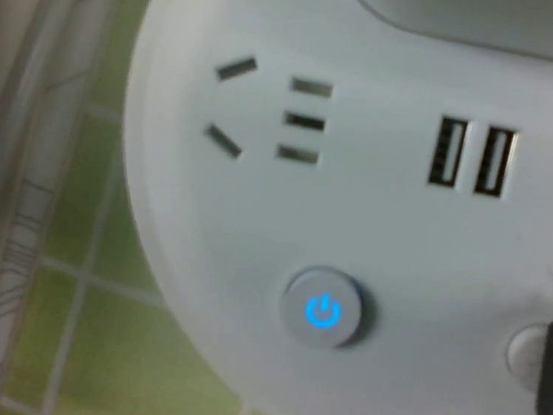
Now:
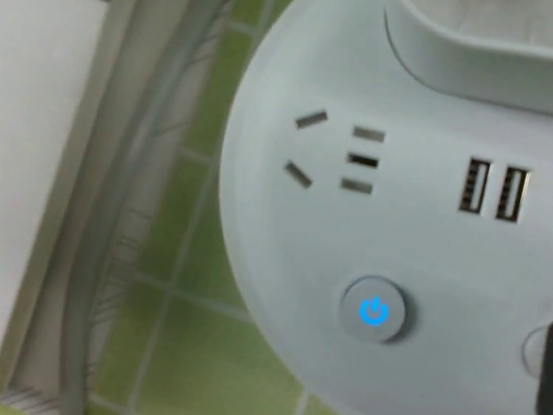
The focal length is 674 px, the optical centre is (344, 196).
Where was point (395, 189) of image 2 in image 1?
[347, 157]
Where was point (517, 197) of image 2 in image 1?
[501, 165]
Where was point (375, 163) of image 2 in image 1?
[320, 125]
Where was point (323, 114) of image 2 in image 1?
[251, 61]
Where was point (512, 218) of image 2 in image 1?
[495, 192]
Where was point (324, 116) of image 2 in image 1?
[252, 64]
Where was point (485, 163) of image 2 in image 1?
[461, 122]
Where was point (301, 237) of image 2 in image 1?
[229, 219]
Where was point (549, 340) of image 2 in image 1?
on the gripper
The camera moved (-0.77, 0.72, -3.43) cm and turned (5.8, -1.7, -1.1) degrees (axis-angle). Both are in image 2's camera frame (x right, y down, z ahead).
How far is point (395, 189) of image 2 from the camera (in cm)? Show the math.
Same point in image 1: (347, 157)
Lens distortion: small
Corrected for the turn = (347, 157) rotated by (-5.8, 1.7, 1.1) degrees = (367, 226)
Shift in y = 226 - 189 = 37 px
Pixels from centre = 226 - 196 = 30 px
Depth = (focal length * move down - pixels from centre * move ahead) / shift = (674 * 0.72 - 30 * (-3.43)) / 37 = (485.28 - (-102.9)) / 37 = 588.18 / 37 = 15.9 cm
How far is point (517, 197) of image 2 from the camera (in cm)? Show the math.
Same point in image 1: (501, 165)
Lens distortion: small
Corrected for the turn = (501, 165) rotated by (-5.8, 1.7, 1.1) degrees = (522, 237)
Shift in y = 237 - 197 = 40 px
Pixels from centre = 237 - 196 = 41 px
Depth = (focal length * move down - pixels from centre * move ahead) / shift = (674 * 0.72 - 41 * (-3.43)) / 40 = (485.28 - (-140.63)) / 40 = 625.91 / 40 = 15.6 cm
